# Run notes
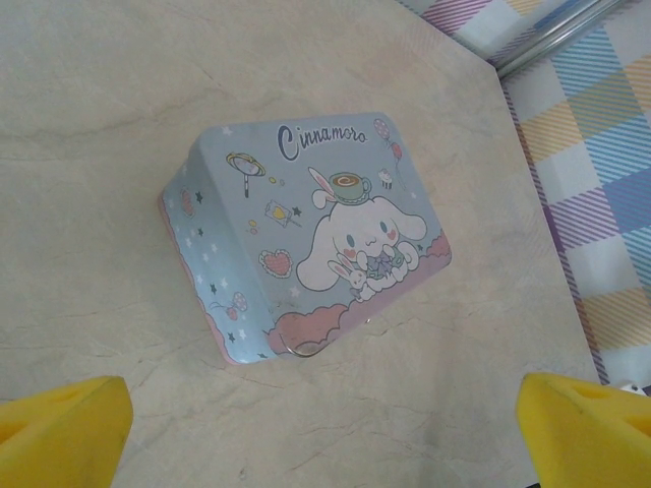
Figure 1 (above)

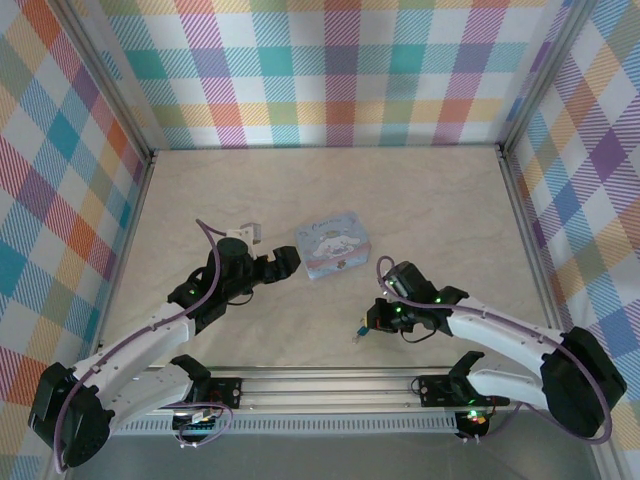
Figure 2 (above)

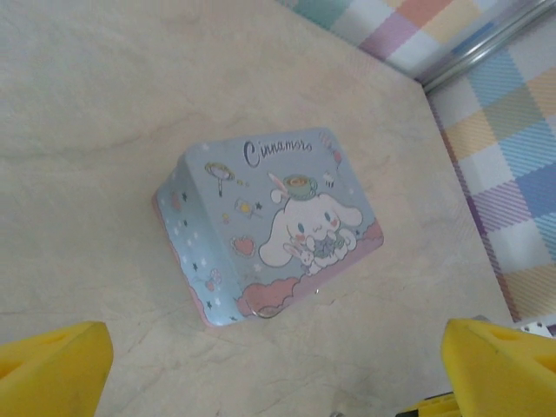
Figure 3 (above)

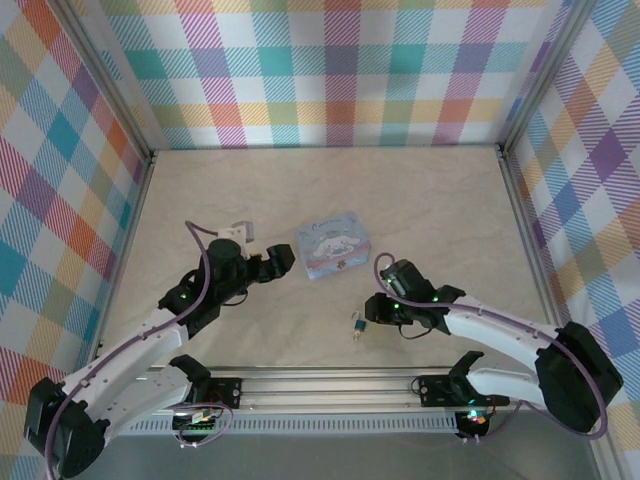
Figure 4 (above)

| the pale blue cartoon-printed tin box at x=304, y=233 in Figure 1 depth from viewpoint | 0.222 metres. |
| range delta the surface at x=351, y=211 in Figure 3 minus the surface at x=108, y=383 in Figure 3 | 0.096 metres. |
